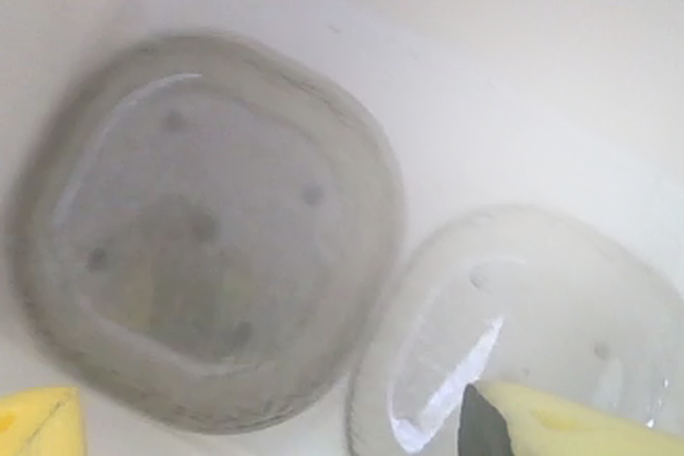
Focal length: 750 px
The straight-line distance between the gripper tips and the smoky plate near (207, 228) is 213 mm.
